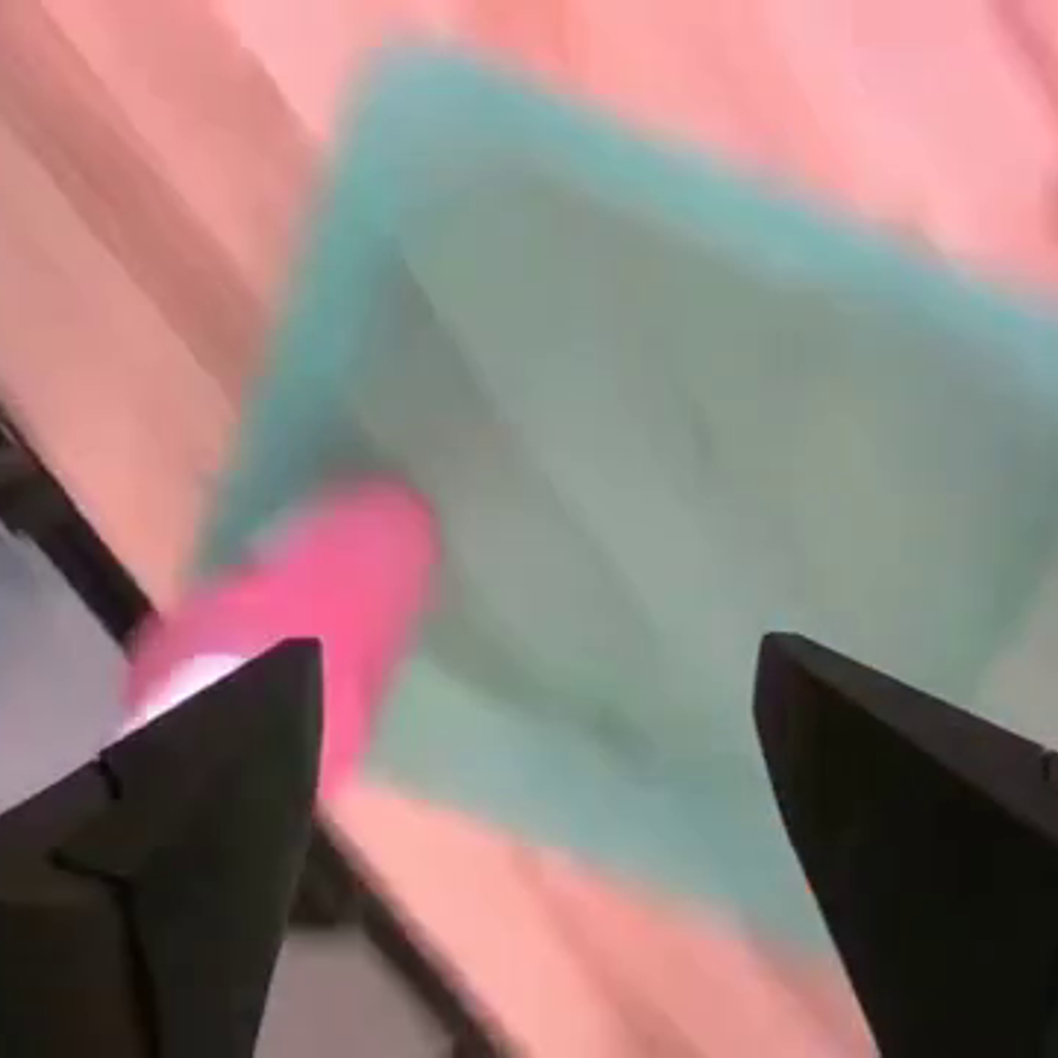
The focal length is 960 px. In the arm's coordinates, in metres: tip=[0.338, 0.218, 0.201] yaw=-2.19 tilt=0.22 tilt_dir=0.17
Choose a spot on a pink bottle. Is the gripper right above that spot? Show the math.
Pink bottle: at (307, 601)
Where the gripper would land: (605, 454)
Gap right in the image ~ -0.061 m
Gap up in the image ~ -0.018 m
Image right, in the arm's axes = (cos(yaw), sin(yaw)) = (cos(-2.19), sin(-2.19)) = (-0.580, -0.814)
Image up, in the arm's axes = (-sin(yaw), cos(yaw)) = (0.814, -0.580)
Move = gap right * image right + gap up * image up = -0.061 * (-0.580, -0.814) + (-0.018) * (0.814, -0.580) = (0.021, 0.060) m
New position = tip + move = (0.338, 0.218) + (0.021, 0.060) = (0.359, 0.278) m
Length of the move = sqrt(0.021**2 + 0.060**2) = 0.064 m
Lined up (within 0.02 m)? 0.064 >= 0.02, so no
